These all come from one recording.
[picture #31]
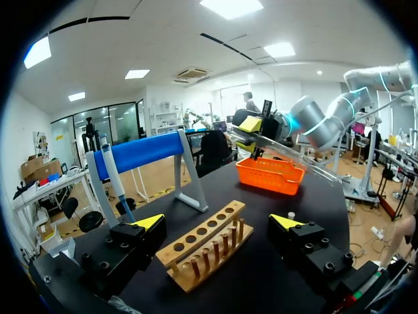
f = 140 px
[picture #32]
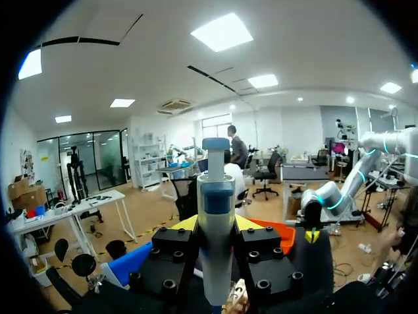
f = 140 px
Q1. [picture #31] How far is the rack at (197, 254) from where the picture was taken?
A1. I'd estimate 0.27 metres.

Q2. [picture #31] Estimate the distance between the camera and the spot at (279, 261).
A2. Its depth is about 0.22 metres.

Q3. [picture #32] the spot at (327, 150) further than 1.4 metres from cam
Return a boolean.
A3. true

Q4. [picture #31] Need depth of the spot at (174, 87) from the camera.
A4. I'd estimate 4.79 metres.

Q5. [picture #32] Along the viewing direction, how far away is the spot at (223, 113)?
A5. I'd say 5.51 metres.

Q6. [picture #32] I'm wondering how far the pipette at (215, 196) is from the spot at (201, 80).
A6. Straight line: 3.10 metres.

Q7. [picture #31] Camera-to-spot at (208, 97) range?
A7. 5.91 metres.

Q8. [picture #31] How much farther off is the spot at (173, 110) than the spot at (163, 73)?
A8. Close to 1.37 metres.

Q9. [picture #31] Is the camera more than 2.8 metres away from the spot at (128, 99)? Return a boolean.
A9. true

